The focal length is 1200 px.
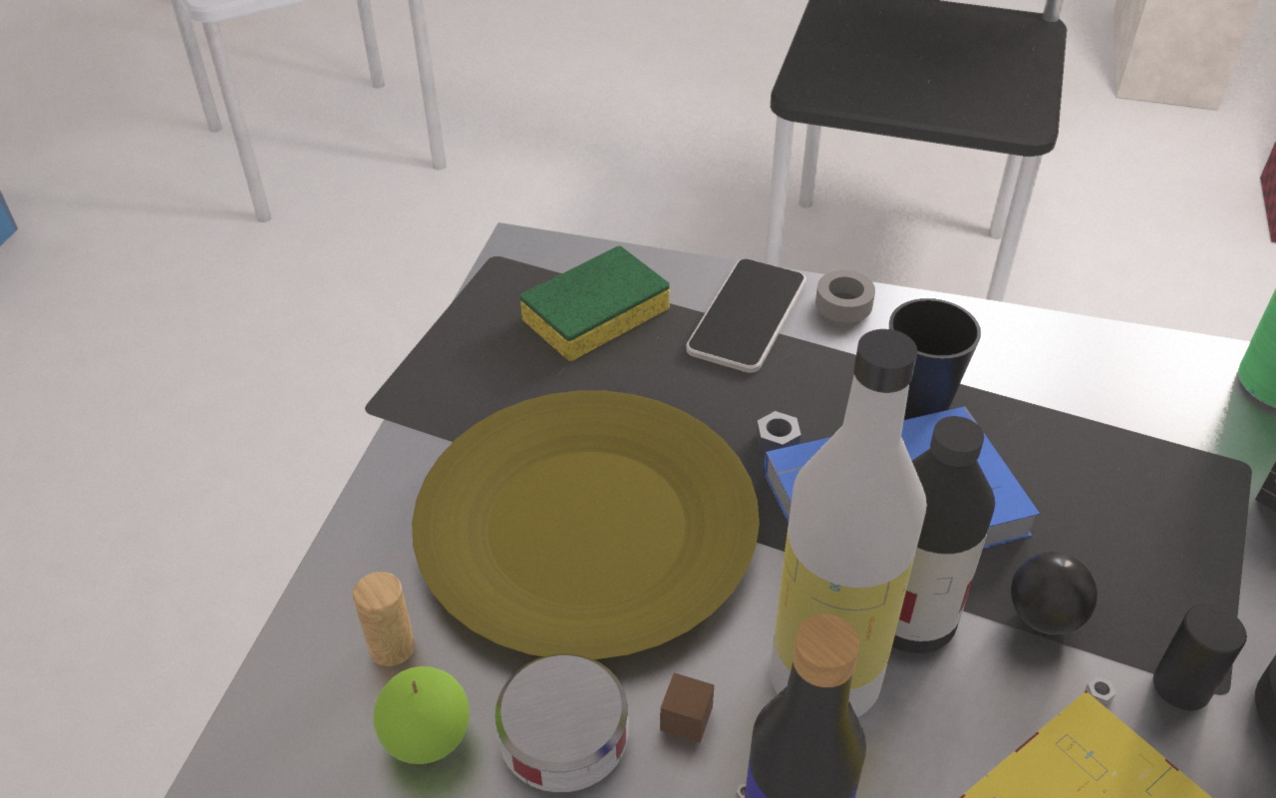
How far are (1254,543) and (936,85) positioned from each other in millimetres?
1165

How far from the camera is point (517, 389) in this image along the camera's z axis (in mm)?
1019

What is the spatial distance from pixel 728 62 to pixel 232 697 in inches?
91.78

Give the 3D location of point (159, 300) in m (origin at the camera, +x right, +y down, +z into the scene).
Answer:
(-0.895, -0.184, 2.246)

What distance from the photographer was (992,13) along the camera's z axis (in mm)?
2061

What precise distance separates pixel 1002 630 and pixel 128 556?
1.421 m

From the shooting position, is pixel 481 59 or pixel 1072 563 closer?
pixel 1072 563

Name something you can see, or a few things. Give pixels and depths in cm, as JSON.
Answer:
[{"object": "bottle", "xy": [855, 521], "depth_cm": 65.8}]

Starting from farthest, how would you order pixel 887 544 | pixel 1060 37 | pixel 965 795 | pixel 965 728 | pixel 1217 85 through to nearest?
pixel 1217 85 > pixel 1060 37 > pixel 965 728 > pixel 965 795 > pixel 887 544

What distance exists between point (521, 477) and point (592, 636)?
0.167 m

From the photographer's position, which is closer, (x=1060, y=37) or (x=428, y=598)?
(x=428, y=598)

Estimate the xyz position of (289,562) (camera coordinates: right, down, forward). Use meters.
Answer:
(-0.526, 0.246, 1.811)

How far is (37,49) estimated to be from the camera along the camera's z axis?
2.922 meters

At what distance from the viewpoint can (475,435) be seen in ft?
3.139

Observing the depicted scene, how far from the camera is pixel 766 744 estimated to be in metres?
0.619

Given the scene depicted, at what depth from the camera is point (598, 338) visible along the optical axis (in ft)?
3.437

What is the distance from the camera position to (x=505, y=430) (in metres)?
0.965

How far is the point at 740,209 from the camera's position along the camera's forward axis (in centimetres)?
243.8
